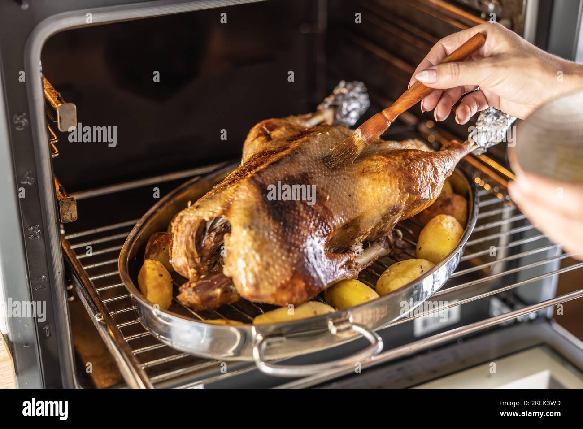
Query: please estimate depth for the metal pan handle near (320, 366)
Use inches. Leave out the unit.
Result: 37.6
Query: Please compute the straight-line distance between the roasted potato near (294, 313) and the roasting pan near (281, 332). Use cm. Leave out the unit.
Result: 4.8
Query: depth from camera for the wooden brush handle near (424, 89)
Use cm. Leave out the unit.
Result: 114.4
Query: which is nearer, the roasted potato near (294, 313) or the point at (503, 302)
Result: roasted potato near (294, 313)
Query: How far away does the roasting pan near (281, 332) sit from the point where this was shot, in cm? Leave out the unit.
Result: 100.9
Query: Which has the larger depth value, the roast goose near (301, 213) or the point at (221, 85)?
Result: point at (221, 85)
